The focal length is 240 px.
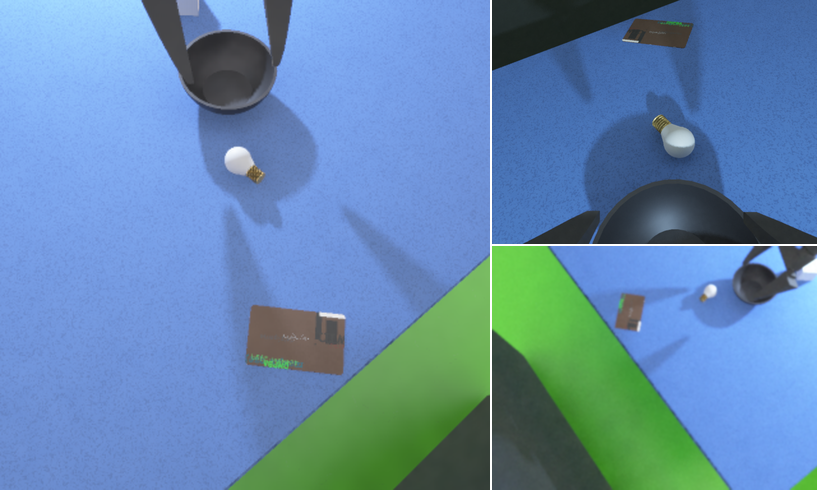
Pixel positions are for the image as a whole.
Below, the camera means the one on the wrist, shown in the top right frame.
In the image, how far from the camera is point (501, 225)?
18.7 cm

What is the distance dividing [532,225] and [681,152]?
5.20 inches

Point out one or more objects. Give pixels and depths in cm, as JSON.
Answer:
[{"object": "bulb", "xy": [674, 137], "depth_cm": 19.2}, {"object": "card", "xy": [659, 33], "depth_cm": 31.9}]

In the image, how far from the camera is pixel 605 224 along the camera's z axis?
145mm

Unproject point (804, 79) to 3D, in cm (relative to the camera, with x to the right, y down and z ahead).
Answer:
(15.4, -4.3, 25.0)

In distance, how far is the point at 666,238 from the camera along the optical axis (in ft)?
0.55

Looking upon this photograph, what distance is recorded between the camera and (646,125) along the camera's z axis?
0.23 meters

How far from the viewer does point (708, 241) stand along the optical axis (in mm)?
164

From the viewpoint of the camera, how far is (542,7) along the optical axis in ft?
1.79

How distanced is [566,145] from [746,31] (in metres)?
0.26

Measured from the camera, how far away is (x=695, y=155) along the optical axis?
210 millimetres

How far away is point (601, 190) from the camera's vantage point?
7.78 inches

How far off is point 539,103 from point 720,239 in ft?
0.74

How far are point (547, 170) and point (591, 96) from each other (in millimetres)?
92

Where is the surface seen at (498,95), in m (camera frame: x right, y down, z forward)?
(-0.186, -0.032, 0.277)
